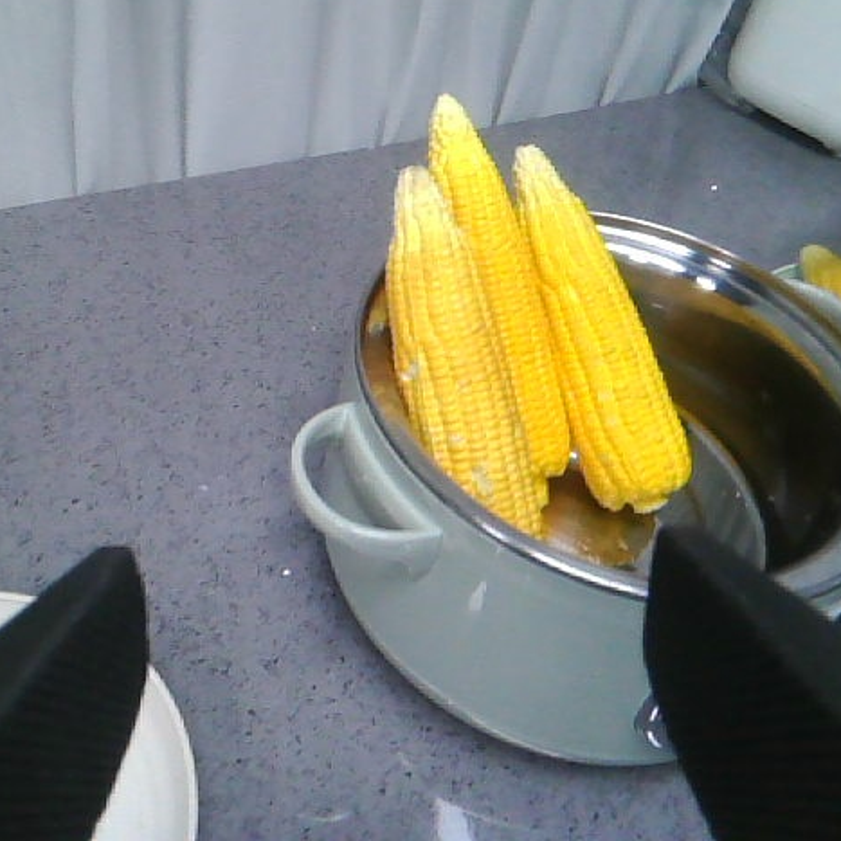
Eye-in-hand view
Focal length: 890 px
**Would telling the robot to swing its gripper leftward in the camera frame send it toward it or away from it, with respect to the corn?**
away from it

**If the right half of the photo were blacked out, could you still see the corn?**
no

